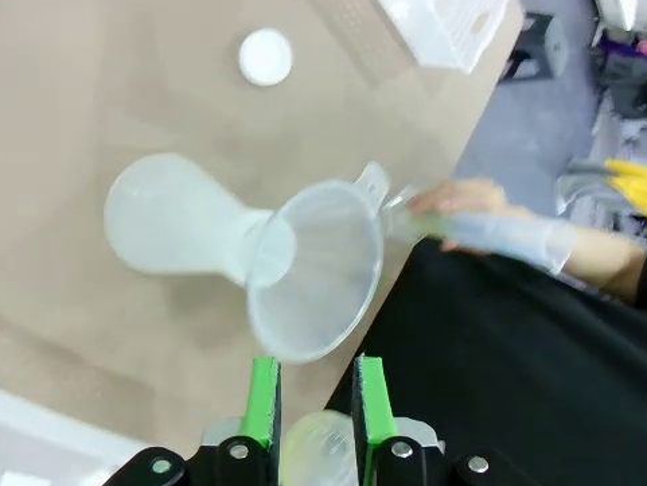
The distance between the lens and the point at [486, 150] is 2.3 metres.
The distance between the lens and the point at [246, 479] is 0.1 metres.
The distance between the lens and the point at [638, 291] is 0.5 metres.
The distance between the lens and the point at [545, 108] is 2.7 metres.
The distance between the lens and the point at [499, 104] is 2.3 metres.
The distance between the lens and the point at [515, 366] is 0.5 metres.
